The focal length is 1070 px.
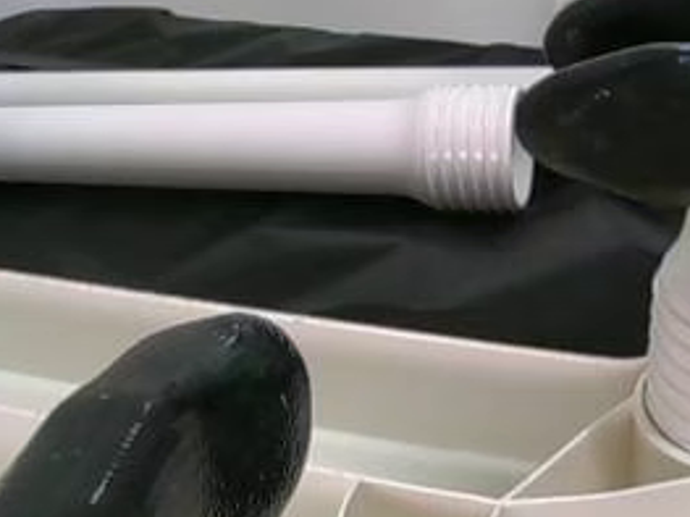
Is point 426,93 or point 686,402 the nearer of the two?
point 686,402

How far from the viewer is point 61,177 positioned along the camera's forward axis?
0.462m

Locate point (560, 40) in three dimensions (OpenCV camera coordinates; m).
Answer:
(0.052, -0.053, 0.252)

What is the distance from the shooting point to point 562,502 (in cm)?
21.6

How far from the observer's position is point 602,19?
0.243 meters

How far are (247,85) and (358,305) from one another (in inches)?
5.97

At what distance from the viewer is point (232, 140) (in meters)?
0.428

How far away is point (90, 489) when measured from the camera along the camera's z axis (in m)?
0.071

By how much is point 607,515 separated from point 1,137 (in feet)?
1.090

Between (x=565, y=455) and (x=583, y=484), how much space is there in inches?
0.40

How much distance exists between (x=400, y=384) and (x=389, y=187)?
144mm

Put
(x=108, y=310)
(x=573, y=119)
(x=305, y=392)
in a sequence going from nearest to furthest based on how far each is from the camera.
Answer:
(x=305, y=392) < (x=573, y=119) < (x=108, y=310)

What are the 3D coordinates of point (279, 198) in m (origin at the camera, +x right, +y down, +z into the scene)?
(-0.025, -0.024, 0.429)

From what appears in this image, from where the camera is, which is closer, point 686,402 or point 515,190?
point 686,402

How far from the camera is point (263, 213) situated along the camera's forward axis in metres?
0.419

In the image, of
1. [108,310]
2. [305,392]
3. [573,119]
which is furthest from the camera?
[108,310]

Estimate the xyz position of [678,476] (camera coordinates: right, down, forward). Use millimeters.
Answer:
(73, 48, 227)

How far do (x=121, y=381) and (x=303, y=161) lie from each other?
0.337 meters

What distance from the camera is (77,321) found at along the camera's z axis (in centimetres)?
32.5

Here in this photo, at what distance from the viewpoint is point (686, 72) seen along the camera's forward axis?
6.98 inches

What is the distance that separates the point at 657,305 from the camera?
242mm

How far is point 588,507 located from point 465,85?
0.218 meters
